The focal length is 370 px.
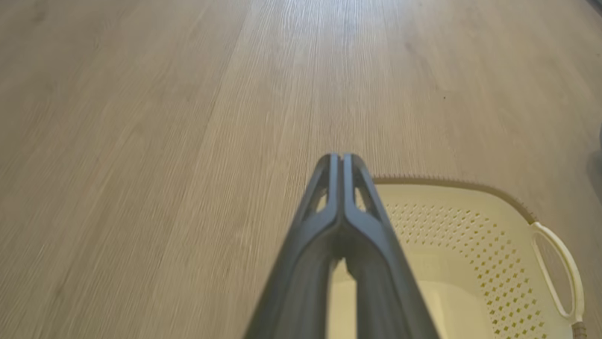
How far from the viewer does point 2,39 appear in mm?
806

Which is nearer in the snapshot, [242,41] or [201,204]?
[201,204]

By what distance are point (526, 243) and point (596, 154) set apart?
1.551 feet

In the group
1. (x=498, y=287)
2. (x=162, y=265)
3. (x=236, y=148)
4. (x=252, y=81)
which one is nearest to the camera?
(x=498, y=287)

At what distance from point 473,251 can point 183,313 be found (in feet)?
1.324

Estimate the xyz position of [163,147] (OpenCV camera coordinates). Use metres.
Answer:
(-0.236, -0.041, 0.666)

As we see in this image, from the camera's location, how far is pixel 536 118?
0.767 metres

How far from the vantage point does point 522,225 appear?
440mm

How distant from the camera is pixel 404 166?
66.0 centimetres

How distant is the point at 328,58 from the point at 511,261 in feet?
1.916

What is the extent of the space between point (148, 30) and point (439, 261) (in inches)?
31.21

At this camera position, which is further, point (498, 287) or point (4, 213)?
point (4, 213)

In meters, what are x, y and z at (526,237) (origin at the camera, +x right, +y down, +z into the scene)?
(0.281, 0.087, 0.434)

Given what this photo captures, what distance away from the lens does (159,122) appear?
0.697 m

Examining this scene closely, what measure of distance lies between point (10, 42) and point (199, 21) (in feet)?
1.262

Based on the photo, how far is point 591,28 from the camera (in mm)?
1046

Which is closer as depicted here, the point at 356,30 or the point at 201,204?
the point at 201,204

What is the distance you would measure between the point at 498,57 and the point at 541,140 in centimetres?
30.2

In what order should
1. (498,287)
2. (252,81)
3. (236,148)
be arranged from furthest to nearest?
(252,81), (236,148), (498,287)

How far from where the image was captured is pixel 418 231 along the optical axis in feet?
1.728

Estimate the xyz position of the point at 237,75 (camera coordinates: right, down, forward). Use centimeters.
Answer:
(-13.7, -20.2, 78.6)

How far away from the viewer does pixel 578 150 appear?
71.5 centimetres

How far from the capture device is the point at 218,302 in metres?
0.524
